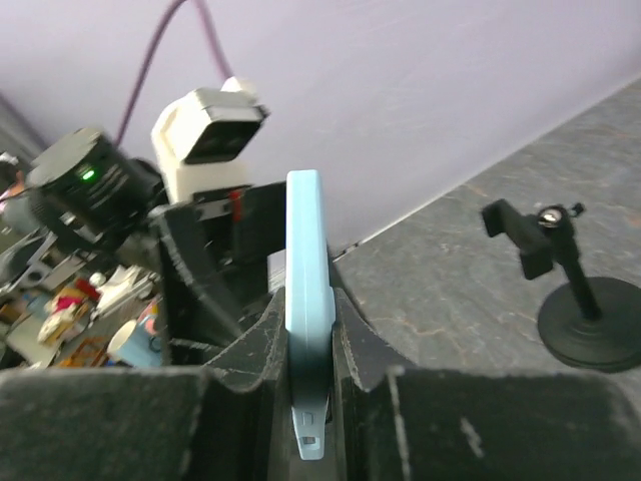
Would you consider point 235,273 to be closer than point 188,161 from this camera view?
No

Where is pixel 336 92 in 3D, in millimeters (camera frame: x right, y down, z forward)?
(31, -263, 692)

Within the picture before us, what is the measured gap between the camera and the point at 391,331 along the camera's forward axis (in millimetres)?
584

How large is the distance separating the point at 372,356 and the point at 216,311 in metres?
0.137

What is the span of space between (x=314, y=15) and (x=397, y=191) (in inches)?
14.21

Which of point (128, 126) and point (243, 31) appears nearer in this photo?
point (243, 31)

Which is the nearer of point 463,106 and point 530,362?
point 530,362

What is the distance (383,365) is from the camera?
0.078 metres

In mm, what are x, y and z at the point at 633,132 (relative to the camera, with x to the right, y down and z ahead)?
(460, -158, 566)

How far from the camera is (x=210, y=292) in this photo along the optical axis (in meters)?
0.206

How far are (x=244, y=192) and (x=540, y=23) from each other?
0.661 meters

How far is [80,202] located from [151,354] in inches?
28.26

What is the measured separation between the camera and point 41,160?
0.831 ft

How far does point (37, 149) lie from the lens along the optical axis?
0.687 meters

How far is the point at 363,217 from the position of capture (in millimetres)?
842

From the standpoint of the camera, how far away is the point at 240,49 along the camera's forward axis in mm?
644

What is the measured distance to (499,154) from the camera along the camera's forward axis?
0.721 meters
